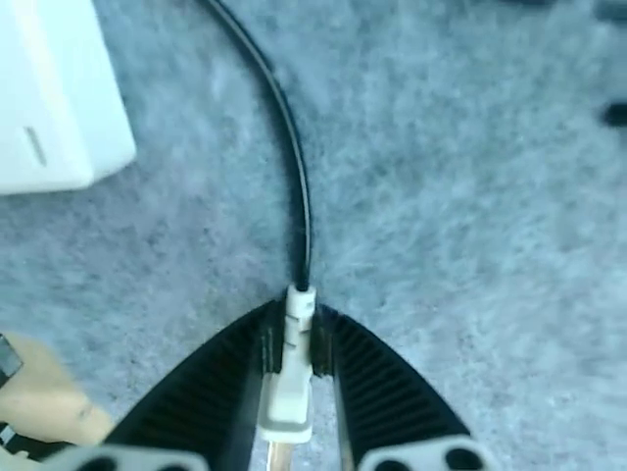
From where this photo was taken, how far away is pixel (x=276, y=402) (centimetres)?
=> 12.1 cm
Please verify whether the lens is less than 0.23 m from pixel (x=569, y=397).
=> Yes
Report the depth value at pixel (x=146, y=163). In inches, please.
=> 4.1 in
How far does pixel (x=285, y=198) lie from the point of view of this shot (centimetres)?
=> 10.6 cm
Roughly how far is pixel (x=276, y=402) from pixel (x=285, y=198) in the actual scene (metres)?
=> 0.056 m
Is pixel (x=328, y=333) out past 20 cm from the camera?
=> No
